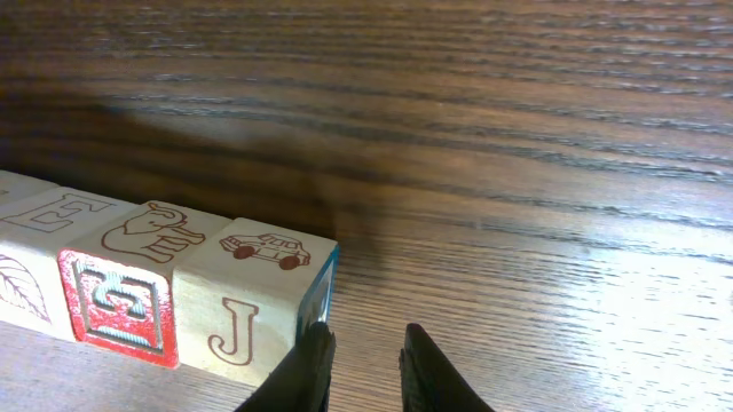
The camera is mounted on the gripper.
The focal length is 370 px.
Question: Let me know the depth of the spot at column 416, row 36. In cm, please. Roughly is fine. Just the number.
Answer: 8

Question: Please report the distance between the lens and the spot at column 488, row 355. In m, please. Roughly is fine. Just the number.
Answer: 0.11

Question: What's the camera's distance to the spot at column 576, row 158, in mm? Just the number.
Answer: 85

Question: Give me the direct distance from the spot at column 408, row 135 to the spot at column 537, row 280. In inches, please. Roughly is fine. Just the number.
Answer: 2

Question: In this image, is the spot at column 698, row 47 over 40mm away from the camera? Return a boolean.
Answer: True

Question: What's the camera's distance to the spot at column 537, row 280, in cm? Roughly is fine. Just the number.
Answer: 10

